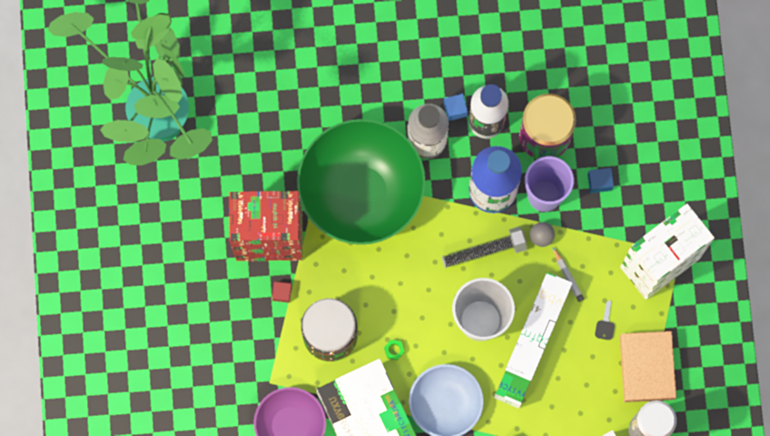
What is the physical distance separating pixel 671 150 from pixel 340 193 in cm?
48.1

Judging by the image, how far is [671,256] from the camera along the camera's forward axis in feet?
11.112

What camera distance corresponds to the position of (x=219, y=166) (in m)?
3.587

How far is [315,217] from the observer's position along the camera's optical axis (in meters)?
3.530

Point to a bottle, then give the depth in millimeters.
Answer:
(495, 179), 3418 millimeters

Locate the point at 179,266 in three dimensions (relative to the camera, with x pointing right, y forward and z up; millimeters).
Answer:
(-293, 3559, -69)

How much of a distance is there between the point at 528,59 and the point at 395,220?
31.1 cm

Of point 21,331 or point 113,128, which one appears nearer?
point 113,128

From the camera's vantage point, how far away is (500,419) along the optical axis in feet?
11.537

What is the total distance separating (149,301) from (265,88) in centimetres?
35.1

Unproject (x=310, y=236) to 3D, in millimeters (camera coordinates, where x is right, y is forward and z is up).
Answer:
(-107, 3567, -27)

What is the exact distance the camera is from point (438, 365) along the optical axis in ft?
11.485

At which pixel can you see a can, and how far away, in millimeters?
(547,126), 3485 millimeters

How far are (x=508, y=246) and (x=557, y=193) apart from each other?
109 mm

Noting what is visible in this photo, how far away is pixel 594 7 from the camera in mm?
3632

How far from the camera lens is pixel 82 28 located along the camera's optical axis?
3.483 metres

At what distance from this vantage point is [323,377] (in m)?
3.528

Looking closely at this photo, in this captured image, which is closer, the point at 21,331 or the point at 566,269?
the point at 566,269
